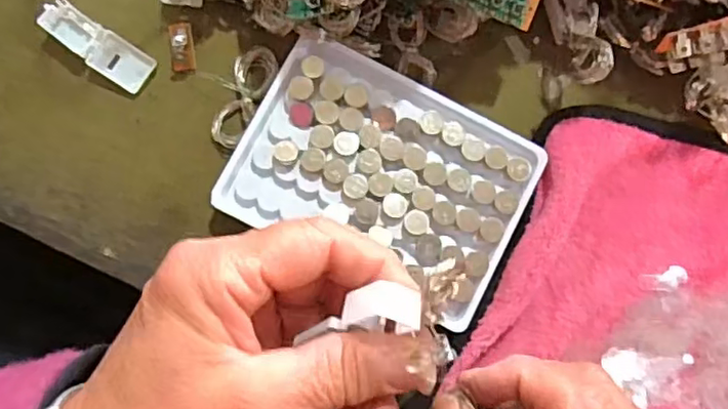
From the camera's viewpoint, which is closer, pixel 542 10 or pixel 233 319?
pixel 233 319

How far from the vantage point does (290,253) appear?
21.6 cm

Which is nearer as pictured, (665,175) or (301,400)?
(301,400)

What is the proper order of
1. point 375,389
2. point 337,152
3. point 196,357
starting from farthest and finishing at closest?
point 337,152 → point 375,389 → point 196,357

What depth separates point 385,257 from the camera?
0.229m

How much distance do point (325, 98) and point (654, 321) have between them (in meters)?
0.188

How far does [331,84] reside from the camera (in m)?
0.297

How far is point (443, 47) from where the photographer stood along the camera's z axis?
0.317m

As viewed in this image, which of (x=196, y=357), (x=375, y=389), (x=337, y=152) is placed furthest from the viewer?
(x=337, y=152)

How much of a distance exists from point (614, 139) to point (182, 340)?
0.213 meters

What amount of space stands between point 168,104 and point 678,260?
25.8 centimetres

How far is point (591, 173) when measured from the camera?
298 millimetres

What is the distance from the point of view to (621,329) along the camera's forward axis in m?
0.307

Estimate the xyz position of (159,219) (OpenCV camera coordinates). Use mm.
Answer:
(-98, 7, 313)

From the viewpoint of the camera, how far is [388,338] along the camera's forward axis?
0.738 feet

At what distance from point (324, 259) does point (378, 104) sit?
0.105 meters

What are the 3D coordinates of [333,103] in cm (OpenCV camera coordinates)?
(-1.4, -4.7, 29.6)

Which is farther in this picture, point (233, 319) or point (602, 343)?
point (602, 343)

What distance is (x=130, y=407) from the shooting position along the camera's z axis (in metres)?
0.197

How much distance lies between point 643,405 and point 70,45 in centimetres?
32.1

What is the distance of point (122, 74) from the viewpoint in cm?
31.3

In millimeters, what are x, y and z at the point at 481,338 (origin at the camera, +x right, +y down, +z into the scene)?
(53, 60, 292)

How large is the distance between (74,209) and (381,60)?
16.2cm
